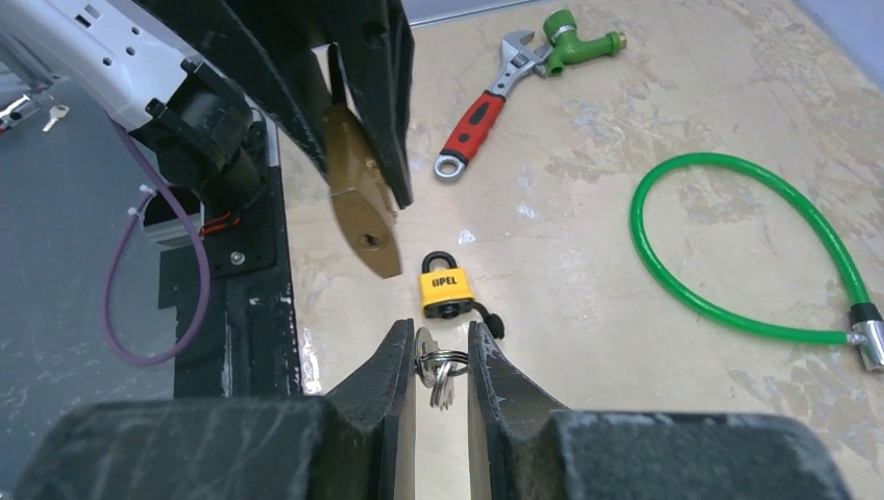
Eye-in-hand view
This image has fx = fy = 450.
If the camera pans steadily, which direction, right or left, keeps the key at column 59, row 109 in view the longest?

left

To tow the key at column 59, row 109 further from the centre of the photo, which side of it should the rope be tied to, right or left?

left

